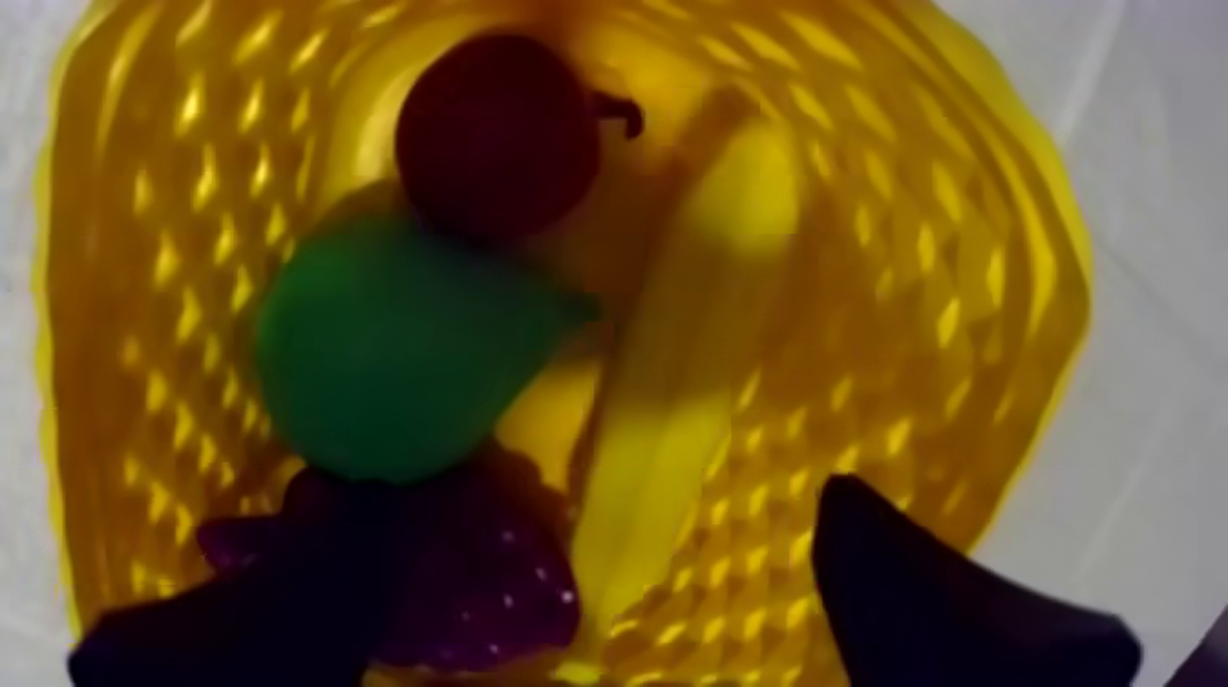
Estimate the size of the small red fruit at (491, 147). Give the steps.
Actual size ~ 4.6 cm
Endpoints: (426, 220), (567, 64)
Size in the image = sqrt((567 - 426)**2 + (220 - 64)**2) = 210 px
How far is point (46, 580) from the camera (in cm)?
20.2
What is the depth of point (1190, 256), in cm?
24.8
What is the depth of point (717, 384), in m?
0.189
